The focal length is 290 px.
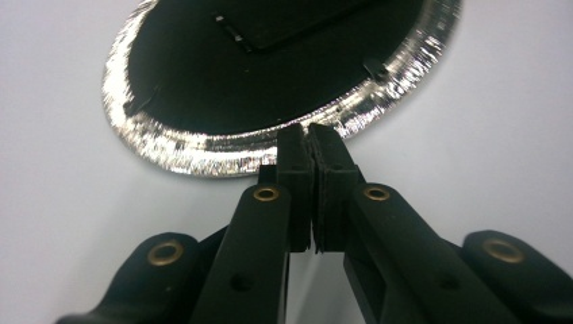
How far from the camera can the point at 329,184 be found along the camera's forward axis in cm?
7.8

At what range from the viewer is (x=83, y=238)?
118 mm

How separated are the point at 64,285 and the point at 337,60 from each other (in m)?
0.139

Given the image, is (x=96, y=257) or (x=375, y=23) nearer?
(x=96, y=257)

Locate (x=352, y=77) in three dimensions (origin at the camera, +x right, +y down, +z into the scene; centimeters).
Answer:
(2.6, -3.3, 11.6)

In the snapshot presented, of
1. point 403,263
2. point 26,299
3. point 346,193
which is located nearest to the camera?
point 403,263

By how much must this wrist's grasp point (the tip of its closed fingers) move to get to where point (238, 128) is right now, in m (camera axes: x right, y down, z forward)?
(-0.022, -0.008, 0.001)

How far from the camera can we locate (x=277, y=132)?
0.333 ft

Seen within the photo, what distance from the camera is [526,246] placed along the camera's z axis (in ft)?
0.186

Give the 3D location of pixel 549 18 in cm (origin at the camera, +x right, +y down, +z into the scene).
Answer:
(12.1, -6.6, 13.4)

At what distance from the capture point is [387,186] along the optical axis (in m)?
0.077

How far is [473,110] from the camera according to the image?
0.409 ft

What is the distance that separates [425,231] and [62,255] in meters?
0.132

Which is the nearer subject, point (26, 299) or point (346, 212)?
point (346, 212)

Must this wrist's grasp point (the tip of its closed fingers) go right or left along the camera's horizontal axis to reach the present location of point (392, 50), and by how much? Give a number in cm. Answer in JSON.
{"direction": "right", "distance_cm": 4.2}

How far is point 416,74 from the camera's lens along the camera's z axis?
5.10 inches

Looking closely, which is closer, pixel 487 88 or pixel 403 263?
pixel 403 263

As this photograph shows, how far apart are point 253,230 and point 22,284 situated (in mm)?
113

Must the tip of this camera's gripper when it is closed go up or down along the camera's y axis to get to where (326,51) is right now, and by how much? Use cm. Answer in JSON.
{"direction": "up", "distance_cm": 4.2}

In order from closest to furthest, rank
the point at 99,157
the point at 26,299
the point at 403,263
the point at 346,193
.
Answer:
the point at 403,263 → the point at 346,193 → the point at 26,299 → the point at 99,157

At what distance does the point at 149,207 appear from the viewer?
12.2 cm

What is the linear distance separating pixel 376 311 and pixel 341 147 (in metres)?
0.045

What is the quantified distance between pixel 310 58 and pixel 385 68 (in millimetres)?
33

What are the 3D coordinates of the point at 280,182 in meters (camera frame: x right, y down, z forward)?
(-0.002, 0.005, 0.078)

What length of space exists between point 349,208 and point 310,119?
0.044 m

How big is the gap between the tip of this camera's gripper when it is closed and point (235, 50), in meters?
0.056

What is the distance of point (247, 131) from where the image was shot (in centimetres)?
10.8
